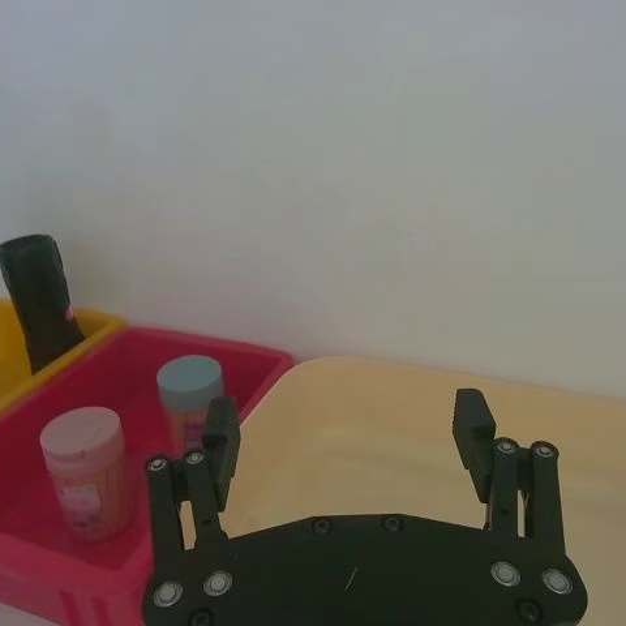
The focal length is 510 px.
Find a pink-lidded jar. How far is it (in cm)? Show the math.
Position in the image: (84, 446)
Edges: (75, 410), (105, 537)
Apparent span = sqrt((105 - 75)**2 + (537 - 410)**2) = 130 px
True span ~ 9.0 cm
Distance = focal length * true span / apparent span = 510 * 9.0 / 130 = 35.3 cm
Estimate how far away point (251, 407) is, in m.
0.376
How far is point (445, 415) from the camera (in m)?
0.416
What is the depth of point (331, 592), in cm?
10.1
